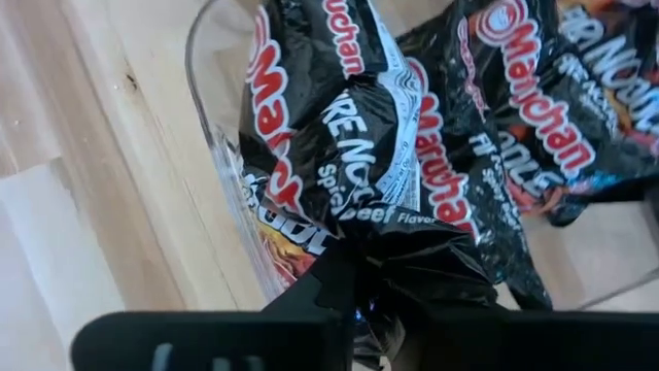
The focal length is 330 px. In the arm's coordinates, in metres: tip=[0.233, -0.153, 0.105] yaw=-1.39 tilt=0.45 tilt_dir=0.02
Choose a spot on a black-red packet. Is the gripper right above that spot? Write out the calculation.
Black-red packet: pixel (350, 155)
Where the gripper would land: (371, 243)
Error right in the picture ≈ -0.008 m
Error up in the picture ≈ 0.026 m
Picture right, in the arm's axes = (cos(yaw), sin(yaw)) = (cos(-1.39), sin(-1.39)) = (0.180, -0.984)
Picture up, in the arm's axes = (-sin(yaw), cos(yaw)) = (0.984, 0.180)
Move = error right × picture right + error up × picture up = -0.008 × (0.180, -0.984) + 0.026 × (0.984, 0.180) = (0.024, 0.013) m
New position = tip + move = (0.233, -0.153) + (0.024, 0.013) = (0.257, -0.140) m
Distance to move = √(0.024² + 0.013²) = 0.027 m
Lined up (within 0.02 m)? 0.027 ≥ 0.02, so no
